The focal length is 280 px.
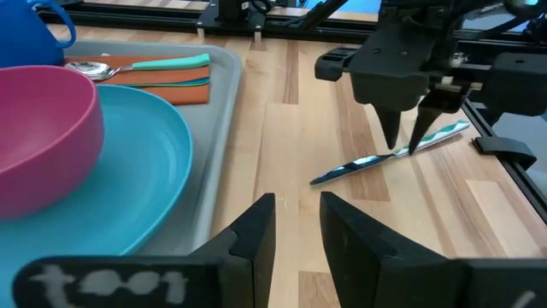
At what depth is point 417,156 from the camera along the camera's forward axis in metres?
0.32

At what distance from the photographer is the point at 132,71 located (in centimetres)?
40.1

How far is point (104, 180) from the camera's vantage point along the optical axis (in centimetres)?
26.3

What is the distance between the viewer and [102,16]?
0.53 meters

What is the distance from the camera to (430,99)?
23.4 cm

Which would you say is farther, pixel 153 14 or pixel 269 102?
pixel 153 14

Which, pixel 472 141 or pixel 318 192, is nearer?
pixel 318 192

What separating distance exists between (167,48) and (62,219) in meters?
0.31

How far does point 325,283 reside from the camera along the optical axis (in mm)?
212

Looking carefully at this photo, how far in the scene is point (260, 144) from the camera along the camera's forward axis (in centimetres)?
32.0

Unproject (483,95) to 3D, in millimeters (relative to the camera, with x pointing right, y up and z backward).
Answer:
(164, 48, -216)

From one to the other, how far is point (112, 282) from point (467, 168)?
36.2 cm

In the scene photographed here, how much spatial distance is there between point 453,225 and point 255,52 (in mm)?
396

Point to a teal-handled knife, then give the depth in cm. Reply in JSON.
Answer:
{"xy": [366, 162], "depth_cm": 29.8}

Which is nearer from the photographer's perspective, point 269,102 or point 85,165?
point 85,165

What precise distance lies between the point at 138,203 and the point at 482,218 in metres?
0.32

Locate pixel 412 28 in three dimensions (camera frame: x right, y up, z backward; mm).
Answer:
(103, 96, -206)

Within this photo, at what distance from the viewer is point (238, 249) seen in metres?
0.06
